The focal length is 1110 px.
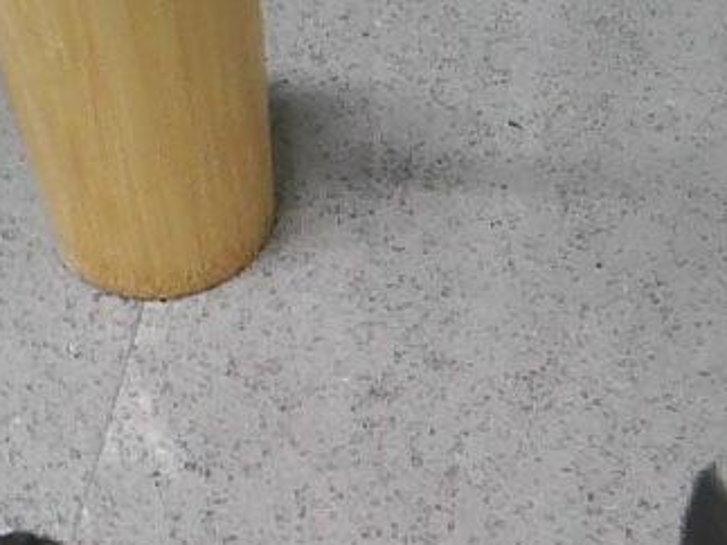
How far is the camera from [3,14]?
0.294m

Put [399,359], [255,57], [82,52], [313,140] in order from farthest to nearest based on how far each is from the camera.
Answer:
[313,140], [399,359], [255,57], [82,52]

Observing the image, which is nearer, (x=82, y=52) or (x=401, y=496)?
(x=82, y=52)

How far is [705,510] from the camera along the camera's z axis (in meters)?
0.133

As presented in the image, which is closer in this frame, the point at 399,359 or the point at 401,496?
the point at 401,496

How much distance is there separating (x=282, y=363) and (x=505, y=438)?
0.076 m

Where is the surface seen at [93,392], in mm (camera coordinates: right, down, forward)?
(-87, 39, 355)

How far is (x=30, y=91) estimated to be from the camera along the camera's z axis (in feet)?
1.025

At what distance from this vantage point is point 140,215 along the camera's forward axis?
343 millimetres

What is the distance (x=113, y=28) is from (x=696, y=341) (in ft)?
0.689

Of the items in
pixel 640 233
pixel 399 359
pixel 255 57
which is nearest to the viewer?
pixel 255 57

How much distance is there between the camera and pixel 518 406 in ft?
1.152

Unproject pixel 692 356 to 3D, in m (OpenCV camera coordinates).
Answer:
(0.107, 0.028, 0.364)

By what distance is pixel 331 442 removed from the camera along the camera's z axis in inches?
13.50

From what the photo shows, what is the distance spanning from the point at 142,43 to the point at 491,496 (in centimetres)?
16.4

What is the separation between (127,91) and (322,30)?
0.593 feet

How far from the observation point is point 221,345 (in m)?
0.366

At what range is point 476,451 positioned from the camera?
341mm

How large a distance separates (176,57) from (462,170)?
14.7cm

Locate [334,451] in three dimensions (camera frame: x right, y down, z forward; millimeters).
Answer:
(-9, 55, 341)

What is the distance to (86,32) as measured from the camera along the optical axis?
0.288m

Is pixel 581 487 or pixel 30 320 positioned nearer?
pixel 581 487
